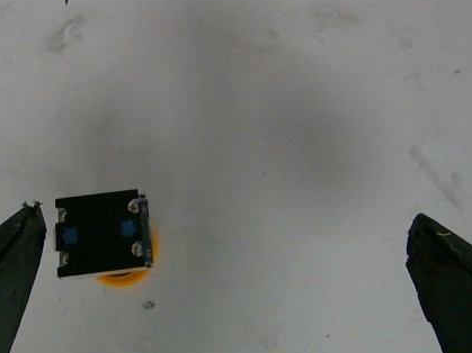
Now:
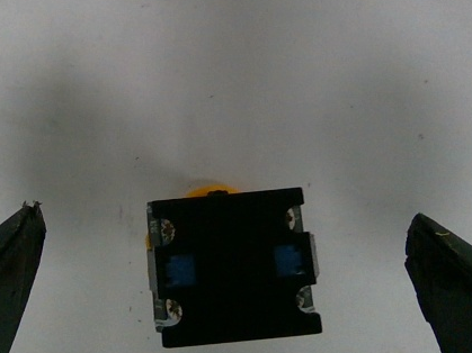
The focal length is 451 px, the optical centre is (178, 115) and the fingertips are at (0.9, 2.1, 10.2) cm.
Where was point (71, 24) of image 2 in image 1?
[25, 103]
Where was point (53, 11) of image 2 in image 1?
[13, 94]
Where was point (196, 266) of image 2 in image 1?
[78, 233]
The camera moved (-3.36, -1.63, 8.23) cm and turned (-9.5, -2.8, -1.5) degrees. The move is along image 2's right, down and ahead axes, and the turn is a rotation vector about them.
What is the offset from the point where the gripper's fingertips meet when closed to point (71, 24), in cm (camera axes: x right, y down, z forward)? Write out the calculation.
Same point in image 1: (25, 103)
Lens distortion: small
Without the rotation = (25, 103) rotated by (9.5, 2.8, 1.5) degrees = (48, 24)
Parallax in x = 48 - 71 = -23 px
Pixels from centre = 48 - 178 = -130 px
Depth = (focal length * move right - pixels from centre * move ahead) / parallax = (451 * (-3.36) - (-130) * 8.23) / (-23) = (-1515.36 - (-1069.9)) / (-23) = -445.46 / (-23) = 19.4 cm
Right of the camera = (x - centre x) * depth / focal length = (71 - 178) * 19.4 / 451 = -4.6 cm
Down from the camera = (y - centre y) * depth / focal length = (24 - 115) * 19.4 / 451 = -3.9 cm
From the fingertips = (right, down, depth) - fingertips = (-4.6, -3.9, 19.4) - (0.9, 2.1, 10.2) = (-5.5, -6.0, 9.2) cm
Is that point where the fingertips would close? no
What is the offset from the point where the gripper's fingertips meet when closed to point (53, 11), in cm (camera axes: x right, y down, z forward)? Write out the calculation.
Same point in image 1: (13, 94)
Lens distortion: small, but the shift is too small to rely on once the turn is undone
Depth by eye ~ 18.8 cm
Right of the camera = (x - centre x) * depth / focal length = (53 - 178) * 18.8 / 451 = -5.2 cm
Down from the camera = (y - centre y) * depth / focal length = (11 - 115) * 18.8 / 451 = -4.3 cm
From the fingertips = (right, down, depth) - fingertips = (-5.2, -4.3, 18.8) - (0.9, 2.1, 10.2) = (-6.1, -6.4, 8.6) cm
Is that point where the fingertips would close? no
